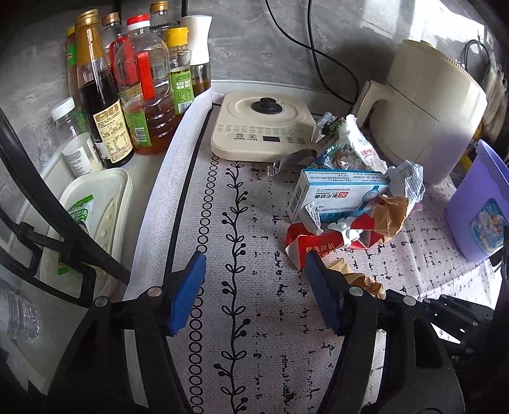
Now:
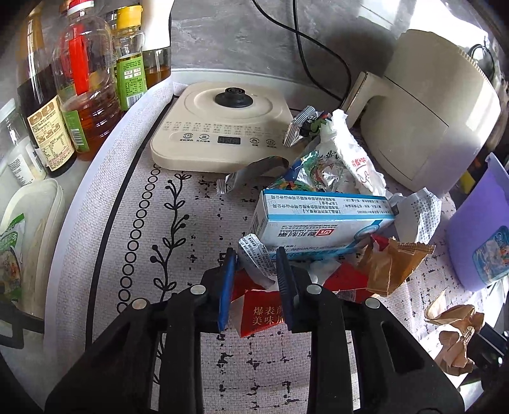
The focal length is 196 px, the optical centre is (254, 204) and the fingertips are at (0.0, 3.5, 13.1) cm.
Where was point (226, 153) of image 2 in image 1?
[270, 148]
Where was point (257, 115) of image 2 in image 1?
[287, 119]
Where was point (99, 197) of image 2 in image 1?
[171, 180]
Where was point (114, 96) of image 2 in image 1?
[172, 103]
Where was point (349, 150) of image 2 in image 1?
[359, 144]
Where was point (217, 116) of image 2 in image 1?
[257, 120]
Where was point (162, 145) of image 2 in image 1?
[221, 142]
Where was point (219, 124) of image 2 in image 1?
[261, 126]
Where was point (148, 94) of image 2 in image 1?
[195, 101]
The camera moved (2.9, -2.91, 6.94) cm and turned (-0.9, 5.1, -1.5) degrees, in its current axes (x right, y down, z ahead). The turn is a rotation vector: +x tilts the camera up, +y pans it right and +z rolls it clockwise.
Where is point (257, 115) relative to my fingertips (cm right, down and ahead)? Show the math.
In image 1: (287, 119)
Lens distortion: too large to triangulate
Depth by eye ~ 24.1 cm
Right of the camera ~ 0.4 cm
Down from the camera ~ -11.7 cm
From the fingertips = (right, down, depth) - fingertips = (0.4, -11.7, 24.1) - (0.0, 3.5, 13.1) = (0.4, -15.2, 11.0) cm
Would the fingertips close on that exact spot? no
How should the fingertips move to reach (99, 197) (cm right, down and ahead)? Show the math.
In image 1: (171, 180)
Lens distortion: too large to triangulate
Depth by eye ~ 14.6 cm
Right of the camera ~ -15.0 cm
Down from the camera ~ -0.6 cm
From the fingertips = (right, down, depth) - fingertips = (-15.0, -0.6, 14.6) - (0.0, 3.5, 13.1) = (-15.0, -4.1, 1.5) cm
Would the fingertips close on that exact spot? no
